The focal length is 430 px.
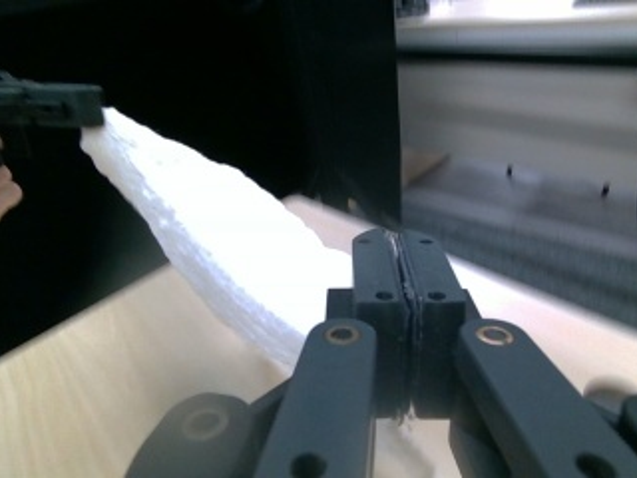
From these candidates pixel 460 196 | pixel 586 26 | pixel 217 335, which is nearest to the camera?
pixel 217 335

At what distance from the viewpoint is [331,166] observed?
1604 millimetres

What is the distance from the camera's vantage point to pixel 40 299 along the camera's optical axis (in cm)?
122.1

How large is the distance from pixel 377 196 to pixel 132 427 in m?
1.29

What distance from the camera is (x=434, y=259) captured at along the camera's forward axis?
9.3 cm

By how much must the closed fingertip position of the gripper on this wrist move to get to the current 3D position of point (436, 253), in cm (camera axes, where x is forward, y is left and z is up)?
(-1.6, -0.9, 0.5)

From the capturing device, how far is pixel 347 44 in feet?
4.44

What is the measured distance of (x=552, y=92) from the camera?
1.28m

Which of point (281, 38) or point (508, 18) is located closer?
point (508, 18)

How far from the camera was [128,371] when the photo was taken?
1.604ft

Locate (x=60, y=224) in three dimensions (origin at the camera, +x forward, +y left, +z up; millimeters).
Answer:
(1195, 679, 40)

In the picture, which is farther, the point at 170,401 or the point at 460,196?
the point at 460,196

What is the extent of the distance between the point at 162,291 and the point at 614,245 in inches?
57.07

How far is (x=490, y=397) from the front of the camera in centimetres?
5.9

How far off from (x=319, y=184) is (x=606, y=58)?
3.268 ft

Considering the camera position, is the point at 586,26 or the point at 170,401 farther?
the point at 586,26

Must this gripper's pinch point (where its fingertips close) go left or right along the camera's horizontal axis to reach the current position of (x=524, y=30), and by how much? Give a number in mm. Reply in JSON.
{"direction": "right", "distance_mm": 593}

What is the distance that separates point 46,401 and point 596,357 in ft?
1.80

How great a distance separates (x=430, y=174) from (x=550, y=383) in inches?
84.21

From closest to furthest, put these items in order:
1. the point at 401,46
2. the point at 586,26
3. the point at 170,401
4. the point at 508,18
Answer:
the point at 170,401 < the point at 586,26 < the point at 508,18 < the point at 401,46

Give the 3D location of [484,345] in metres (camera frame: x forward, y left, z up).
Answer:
(0.067, -0.027, -0.017)

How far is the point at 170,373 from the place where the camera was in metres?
0.47

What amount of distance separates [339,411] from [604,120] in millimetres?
1472

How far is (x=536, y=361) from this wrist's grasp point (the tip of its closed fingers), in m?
0.05

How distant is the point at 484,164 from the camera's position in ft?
6.75

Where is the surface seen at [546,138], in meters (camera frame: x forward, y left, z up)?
(1.370, -0.754, 0.333)

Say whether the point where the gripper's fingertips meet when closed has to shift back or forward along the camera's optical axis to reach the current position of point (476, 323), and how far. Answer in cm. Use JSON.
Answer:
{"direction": "back", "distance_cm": 3.9}
